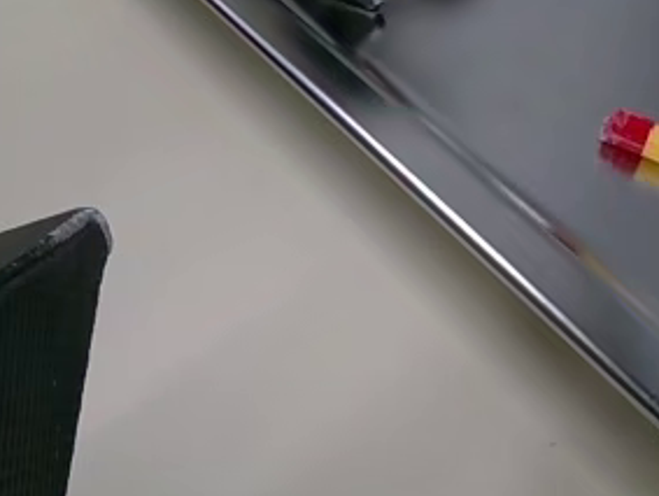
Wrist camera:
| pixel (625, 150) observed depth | 0.197 metres |
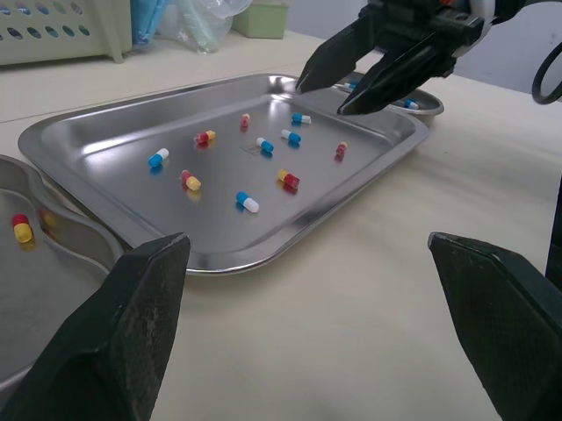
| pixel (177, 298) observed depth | 0.092 metres |
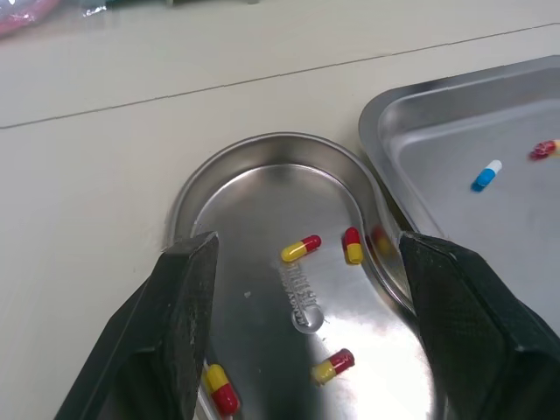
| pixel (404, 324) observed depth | 0.169 metres |
